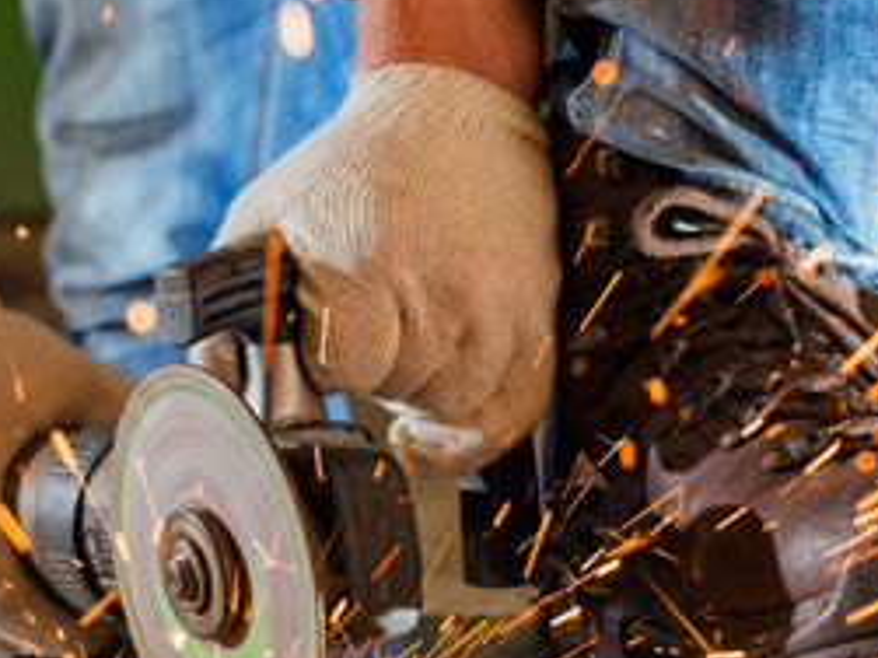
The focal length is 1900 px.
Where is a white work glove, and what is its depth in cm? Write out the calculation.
Pixel: (421, 260)
Opposite edges: (386, 68), (459, 470)
Apparent span = sqrt((459 - 386)**2 + (470 - 68)**2) = 409 px
Physical span ~ 13.0 cm
Distance from the camera = focal length * physical span / apparent span = 1900 * 13.0 / 409 = 60.4 cm
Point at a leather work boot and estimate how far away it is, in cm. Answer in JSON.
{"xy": [771, 477], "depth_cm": 57.8}
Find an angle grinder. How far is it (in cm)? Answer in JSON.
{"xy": [225, 516], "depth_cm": 54.9}
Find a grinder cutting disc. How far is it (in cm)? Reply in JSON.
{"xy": [215, 568], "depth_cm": 55.1}
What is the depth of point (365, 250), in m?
0.576
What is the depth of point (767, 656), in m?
0.565
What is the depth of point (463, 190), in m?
0.600
